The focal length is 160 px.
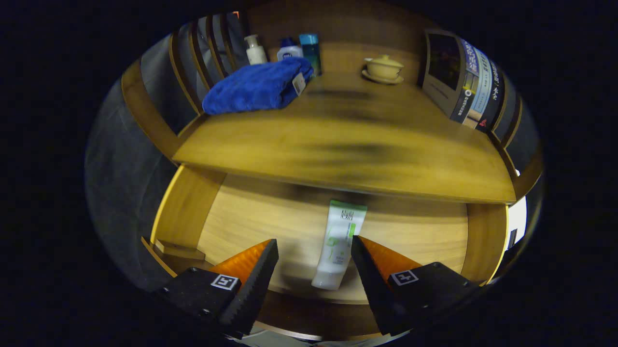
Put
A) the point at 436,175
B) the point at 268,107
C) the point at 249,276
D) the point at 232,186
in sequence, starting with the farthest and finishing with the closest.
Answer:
the point at 232,186 > the point at 268,107 > the point at 436,175 > the point at 249,276

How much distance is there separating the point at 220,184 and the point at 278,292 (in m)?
0.242

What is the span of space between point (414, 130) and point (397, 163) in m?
0.075

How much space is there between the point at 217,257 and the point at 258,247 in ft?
0.531

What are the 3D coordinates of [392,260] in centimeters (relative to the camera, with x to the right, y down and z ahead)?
(5.6, 6.6, 8.8)

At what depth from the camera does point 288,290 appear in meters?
0.171

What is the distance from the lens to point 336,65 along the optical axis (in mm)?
287

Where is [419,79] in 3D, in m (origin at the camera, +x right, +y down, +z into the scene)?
(0.259, -0.282, 0.238)

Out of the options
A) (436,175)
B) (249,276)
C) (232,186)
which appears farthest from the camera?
(232,186)

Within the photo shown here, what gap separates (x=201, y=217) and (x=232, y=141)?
0.172m

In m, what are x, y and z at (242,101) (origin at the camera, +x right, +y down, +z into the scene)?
(-0.109, -0.139, 0.199)

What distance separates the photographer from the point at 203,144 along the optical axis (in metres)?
0.195

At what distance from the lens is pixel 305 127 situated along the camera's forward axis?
0.603 feet

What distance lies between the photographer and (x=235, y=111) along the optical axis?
0.225 metres

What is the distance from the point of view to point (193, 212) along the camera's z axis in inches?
8.28

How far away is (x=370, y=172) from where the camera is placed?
138 mm

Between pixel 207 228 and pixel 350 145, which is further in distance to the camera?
pixel 207 228

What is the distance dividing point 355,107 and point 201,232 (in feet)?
1.178

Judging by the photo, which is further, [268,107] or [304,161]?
[268,107]

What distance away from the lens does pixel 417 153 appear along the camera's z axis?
143 mm

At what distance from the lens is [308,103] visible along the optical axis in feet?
0.721

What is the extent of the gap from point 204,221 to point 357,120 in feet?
1.038

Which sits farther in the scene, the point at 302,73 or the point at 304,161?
the point at 302,73
